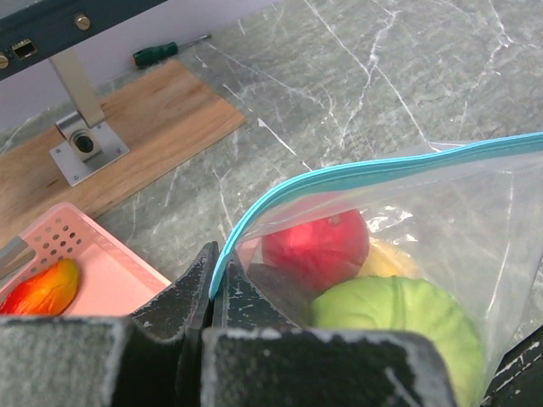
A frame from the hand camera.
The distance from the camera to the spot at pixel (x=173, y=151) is 56.4 centimetres.
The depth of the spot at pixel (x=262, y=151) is 56.6 centimetres.
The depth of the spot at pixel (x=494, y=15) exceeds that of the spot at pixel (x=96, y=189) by 17.2 centimetres.
